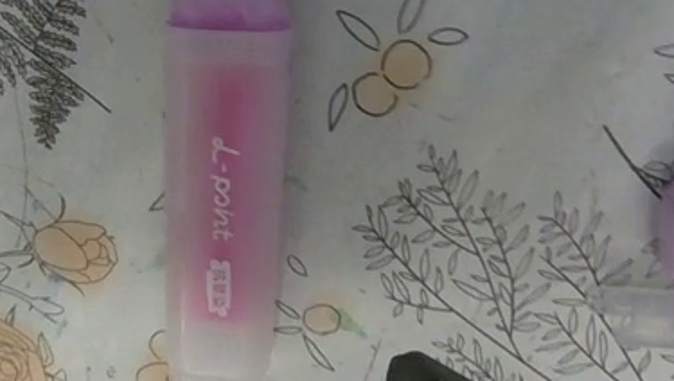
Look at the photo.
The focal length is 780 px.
The camera sees the spot at pixel (265, 194) at a depth of 6.0in.
Between the spot at pixel (153, 198) and the spot at pixel (358, 347), the distance is 2.3in.
By my estimate, the spot at pixel (153, 198) is 6.5in from the camera.
Of the spot at pixel (281, 178) and the spot at pixel (358, 347), the one in front from the camera's view is the spot at pixel (281, 178).
The distance from the camera to the spot at pixel (139, 105) comes out to 6.2in.
Taking depth into account, the spot at pixel (139, 105) and the spot at pixel (281, 178) are 1.3in apart.
